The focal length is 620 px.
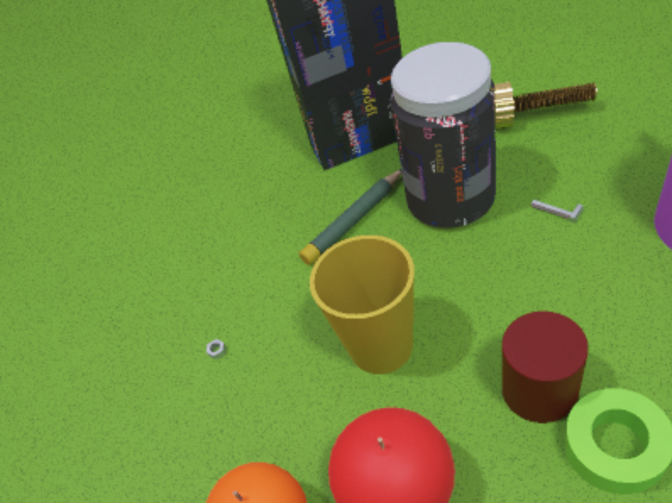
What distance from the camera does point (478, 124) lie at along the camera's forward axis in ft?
1.43

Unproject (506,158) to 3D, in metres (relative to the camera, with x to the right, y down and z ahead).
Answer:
(0.150, -0.081, 0.551)

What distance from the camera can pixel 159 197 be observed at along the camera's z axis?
2.015 feet

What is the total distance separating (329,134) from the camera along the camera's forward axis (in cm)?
56.3

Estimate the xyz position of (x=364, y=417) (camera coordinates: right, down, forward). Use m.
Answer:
(0.017, 0.095, 0.351)

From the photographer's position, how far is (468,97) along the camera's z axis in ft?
1.38

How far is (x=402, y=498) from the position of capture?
0.32 metres

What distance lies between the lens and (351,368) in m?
0.44

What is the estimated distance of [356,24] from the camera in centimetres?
50.3

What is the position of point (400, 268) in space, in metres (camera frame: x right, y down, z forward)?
(0.042, 0.011, 0.408)

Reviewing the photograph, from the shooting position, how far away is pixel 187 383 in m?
0.46

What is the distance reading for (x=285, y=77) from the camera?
70.5 centimetres
